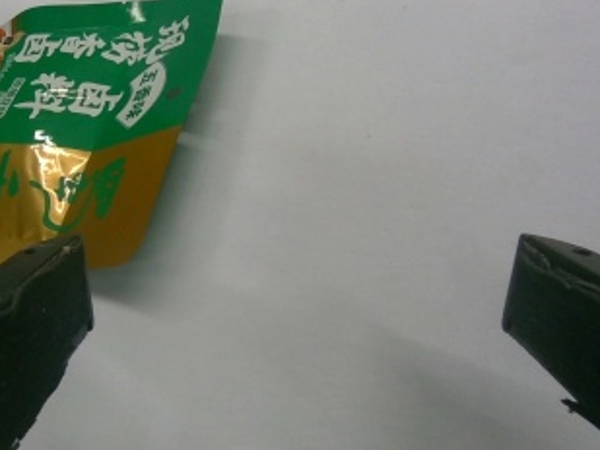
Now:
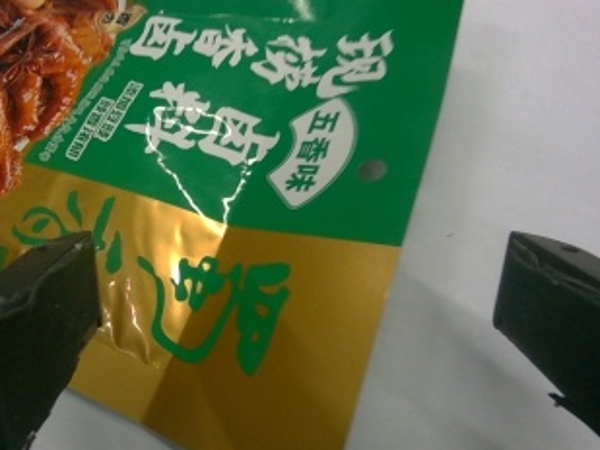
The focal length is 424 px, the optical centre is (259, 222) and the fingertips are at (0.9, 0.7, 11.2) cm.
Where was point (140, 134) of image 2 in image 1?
[25, 109]
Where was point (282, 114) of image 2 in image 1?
[124, 80]
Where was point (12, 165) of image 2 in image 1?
out of view
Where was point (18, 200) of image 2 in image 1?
out of view
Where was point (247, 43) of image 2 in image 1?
[98, 41]
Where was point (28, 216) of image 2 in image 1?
out of view
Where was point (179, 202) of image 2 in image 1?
[56, 144]
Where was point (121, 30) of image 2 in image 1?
[7, 48]
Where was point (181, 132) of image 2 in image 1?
[55, 102]
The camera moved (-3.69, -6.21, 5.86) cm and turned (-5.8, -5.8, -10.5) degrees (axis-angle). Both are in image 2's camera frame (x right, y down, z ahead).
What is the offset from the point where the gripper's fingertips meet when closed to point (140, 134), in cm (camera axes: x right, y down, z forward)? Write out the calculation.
Same point in image 1: (25, 109)
Lens distortion: small
Corrected for the turn = (25, 109) rotated by (5.8, 5.8, 10.5) degrees = (98, 31)
Parallax in y = 31 - 134 = -103 px
Pixels from centre = 31 - 222 = -191 px
Depth = (focal length * move down - pixels from centre * move ahead) / parallax = (424 * (-6.21) - (-191) * 5.86) / (-103) = (-2633.04 - (-1119.26)) / (-103) = -1513.78 / (-103) = 14.7 cm
Right of the camera = (x - centre x) * depth / focal length = (140 - 259) * 14.7 / 424 = -4.1 cm
Down from the camera = (y - centre y) * depth / focal length = (134 - 222) * 14.7 / 424 = -3.1 cm
Offset = (right, down, depth) - fingertips = (-4.1, -3.1, 14.7) - (0.9, 0.7, 11.2) = (-5.0, -3.8, 3.5) cm
Between the fingers? no
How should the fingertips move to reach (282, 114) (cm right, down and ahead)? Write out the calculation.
Same point in image 1: (124, 80)
Lens distortion: small
Corrected for the turn = (124, 80) rotated by (5.8, 5.8, 10.5) degrees = (197, 16)
Parallax in y = 16 - 114 = -98 px
Pixels from centre = 16 - 222 = -206 px
Depth = (focal length * move down - pixels from centre * move ahead) / parallax = (424 * (-6.21) - (-206) * 5.86) / (-98) = (-2633.04 - (-1207.16)) / (-98) = -1425.88 / (-98) = 14.5 cm
Right of the camera = (x - centre x) * depth / focal length = (282 - 259) * 14.5 / 424 = 0.8 cm
Down from the camera = (y - centre y) * depth / focal length = (114 - 222) * 14.5 / 424 = -3.7 cm
Offset = (right, down, depth) - fingertips = (0.8, -3.7, 14.5) - (0.9, 0.7, 11.2) = (-0.1, -4.4, 3.3) cm
Between the fingers? no
